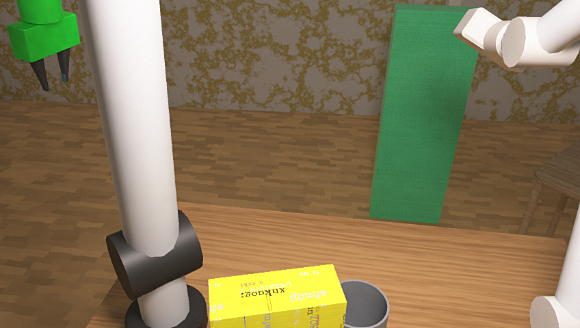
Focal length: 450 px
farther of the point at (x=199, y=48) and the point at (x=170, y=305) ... point at (x=199, y=48)
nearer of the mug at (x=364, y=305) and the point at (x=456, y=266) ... mug at (x=364, y=305)
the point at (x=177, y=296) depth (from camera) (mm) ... 639
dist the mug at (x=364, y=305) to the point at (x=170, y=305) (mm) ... 279
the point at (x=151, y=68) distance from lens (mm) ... 436
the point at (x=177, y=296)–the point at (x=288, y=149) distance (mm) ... 1909
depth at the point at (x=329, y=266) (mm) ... 538
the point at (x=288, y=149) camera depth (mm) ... 2523
